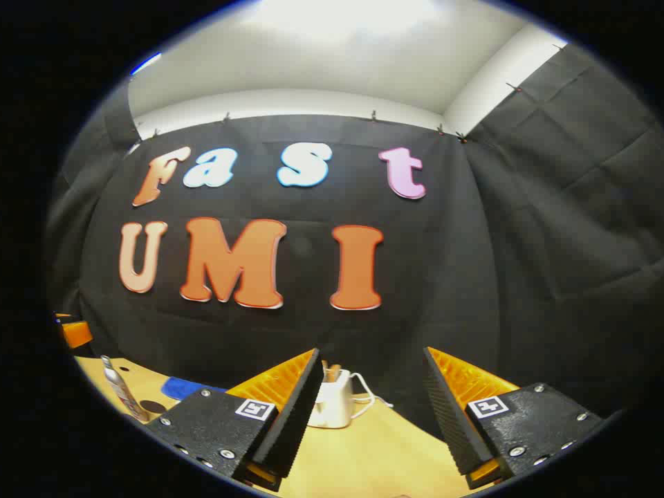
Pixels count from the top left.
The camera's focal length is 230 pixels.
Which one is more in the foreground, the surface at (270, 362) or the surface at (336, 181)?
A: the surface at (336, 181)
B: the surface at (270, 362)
B
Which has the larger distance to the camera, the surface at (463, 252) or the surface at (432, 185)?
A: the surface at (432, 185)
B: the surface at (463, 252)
A
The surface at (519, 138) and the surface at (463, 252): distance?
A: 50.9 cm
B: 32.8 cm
A
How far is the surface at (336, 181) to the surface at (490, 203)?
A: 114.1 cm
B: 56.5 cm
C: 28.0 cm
B
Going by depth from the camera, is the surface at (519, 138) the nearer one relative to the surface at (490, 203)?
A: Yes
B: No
A
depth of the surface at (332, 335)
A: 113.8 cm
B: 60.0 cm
B
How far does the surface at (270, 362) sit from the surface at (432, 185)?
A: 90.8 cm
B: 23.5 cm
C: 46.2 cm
A
